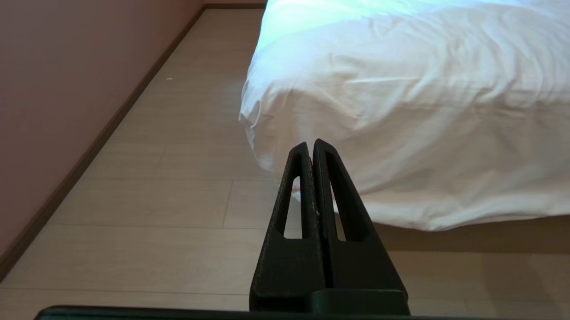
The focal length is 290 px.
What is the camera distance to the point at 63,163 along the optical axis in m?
1.010

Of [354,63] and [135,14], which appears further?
[135,14]

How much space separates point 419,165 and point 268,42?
0.339 metres

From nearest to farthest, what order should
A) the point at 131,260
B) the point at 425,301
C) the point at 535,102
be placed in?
the point at 535,102 → the point at 425,301 → the point at 131,260

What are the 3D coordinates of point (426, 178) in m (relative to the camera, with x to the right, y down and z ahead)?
(0.248, 0.025, 0.513)

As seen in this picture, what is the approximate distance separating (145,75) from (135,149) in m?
0.572

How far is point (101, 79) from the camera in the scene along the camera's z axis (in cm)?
120.2

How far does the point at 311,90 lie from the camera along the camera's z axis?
432 millimetres

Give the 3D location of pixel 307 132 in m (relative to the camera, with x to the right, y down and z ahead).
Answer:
(0.034, -0.052, 0.469)

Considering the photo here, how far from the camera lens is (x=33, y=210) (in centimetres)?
89.5

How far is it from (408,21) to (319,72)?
21.5 centimetres

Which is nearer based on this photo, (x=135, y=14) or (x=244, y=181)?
(x=244, y=181)

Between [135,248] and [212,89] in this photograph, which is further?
[212,89]

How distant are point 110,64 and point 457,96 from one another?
1.359 m

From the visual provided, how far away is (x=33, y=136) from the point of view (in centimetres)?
89.4

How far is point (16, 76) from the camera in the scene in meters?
0.844

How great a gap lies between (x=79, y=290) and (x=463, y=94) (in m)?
0.993

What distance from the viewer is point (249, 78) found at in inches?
18.88

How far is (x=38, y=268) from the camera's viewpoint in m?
0.827

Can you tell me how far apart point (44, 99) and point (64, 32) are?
0.263 metres

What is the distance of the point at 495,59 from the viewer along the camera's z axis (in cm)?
43.2

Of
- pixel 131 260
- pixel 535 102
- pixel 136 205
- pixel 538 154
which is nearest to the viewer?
pixel 535 102

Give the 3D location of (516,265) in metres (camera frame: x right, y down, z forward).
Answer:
(0.634, 0.278, 0.796)
